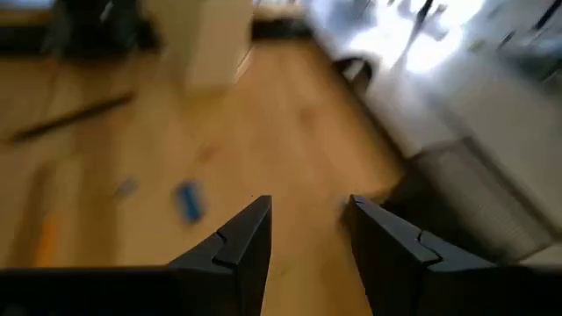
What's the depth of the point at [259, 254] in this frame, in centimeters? 7.9 centimeters, roughly.
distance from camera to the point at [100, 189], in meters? Maybe 0.297 meters.
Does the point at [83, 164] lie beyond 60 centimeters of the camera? No
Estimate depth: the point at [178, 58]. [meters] Somewhere near 0.393 meters.
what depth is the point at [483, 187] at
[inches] Its depth is about 9.4 inches.
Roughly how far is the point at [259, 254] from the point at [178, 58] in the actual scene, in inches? My estimate is 15.0 inches.
